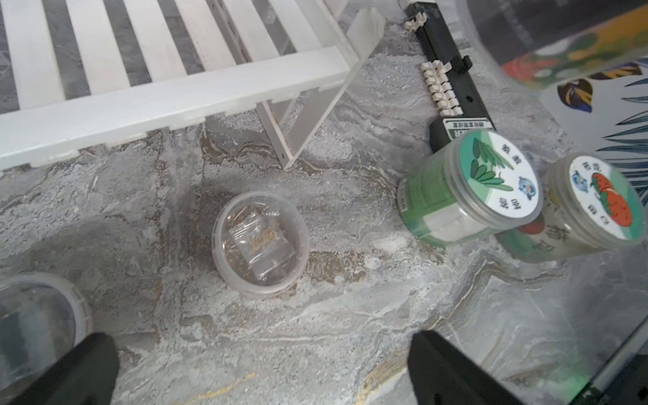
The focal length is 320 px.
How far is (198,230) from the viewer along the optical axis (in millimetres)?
265

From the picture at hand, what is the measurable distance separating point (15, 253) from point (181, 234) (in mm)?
120

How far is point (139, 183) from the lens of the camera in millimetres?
255

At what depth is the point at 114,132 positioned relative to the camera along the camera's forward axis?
5.17 inches

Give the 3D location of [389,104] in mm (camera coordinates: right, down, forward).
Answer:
(75, -113, 402)

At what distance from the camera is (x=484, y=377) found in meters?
0.08

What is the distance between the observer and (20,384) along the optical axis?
149 millimetres

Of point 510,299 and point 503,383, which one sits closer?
point 503,383

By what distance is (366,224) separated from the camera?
1.093 ft

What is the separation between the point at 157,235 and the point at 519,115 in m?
0.49

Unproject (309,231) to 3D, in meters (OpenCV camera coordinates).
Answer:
(-0.017, 0.024, 0.305)

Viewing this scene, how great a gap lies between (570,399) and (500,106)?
12.51 inches

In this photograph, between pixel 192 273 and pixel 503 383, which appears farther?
pixel 503 383

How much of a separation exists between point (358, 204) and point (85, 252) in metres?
0.25

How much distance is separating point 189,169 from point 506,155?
0.28 metres

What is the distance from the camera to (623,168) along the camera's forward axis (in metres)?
0.55

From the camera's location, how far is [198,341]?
9.46 inches

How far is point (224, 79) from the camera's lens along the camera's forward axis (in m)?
0.16

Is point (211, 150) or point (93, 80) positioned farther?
point (211, 150)

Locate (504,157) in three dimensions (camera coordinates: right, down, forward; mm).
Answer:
(153, -39, 314)

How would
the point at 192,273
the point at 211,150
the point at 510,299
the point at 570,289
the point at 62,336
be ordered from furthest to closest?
the point at 570,289, the point at 510,299, the point at 211,150, the point at 192,273, the point at 62,336

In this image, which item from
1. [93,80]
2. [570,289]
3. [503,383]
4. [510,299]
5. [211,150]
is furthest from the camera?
[570,289]

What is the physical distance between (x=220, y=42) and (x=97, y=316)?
0.660 ft
